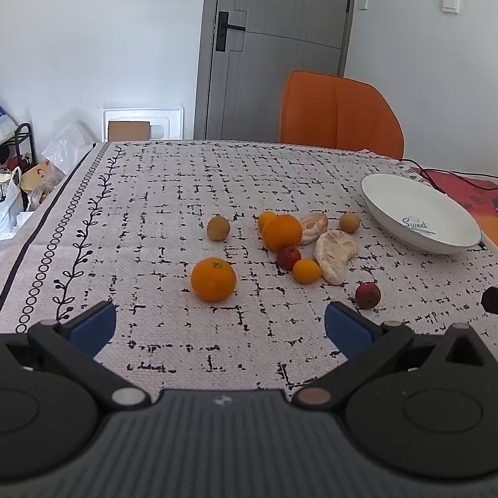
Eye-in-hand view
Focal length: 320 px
<question>which is bigger, the dark red fruit at (368,295) or the orange at (214,278), in real life?</question>
<answer>the orange</answer>
<question>hey, quick one: if someone slid the orange at (214,278) over to the white plate at (417,214), would it be getting closer to the camera or farther from it?</question>
<answer>farther</answer>
<question>To get to the white plate at (417,214), what vertical direction in the photo does the rack at (25,132) need to move in?</question>
<answer>down</answer>
<question>In the frame, is the rack at (25,132) to the right or to the left of the dark red fruit at (368,295)?</question>
<answer>left</answer>
<question>Which 3D move takes the white plate at (417,214) to the dark red fruit at (368,295), stated as camera left/right, up/down and forward/back distances?</question>
<answer>left by 0.179 m; down by 0.083 m; back by 0.174 m</answer>
<question>Which direction on screen, down or up, brings the rack at (25,132) to the patterned cloth at (122,233)?</question>
<answer>down</answer>
<question>In relation to the orange at (214,278), is the rack at (25,132) right or left in the image?</question>
<answer>left</answer>
<question>Quick one: in the image, is the dark red fruit at (368,295) right of the patterned cloth at (122,233) or left of it?</question>
<answer>right</answer>
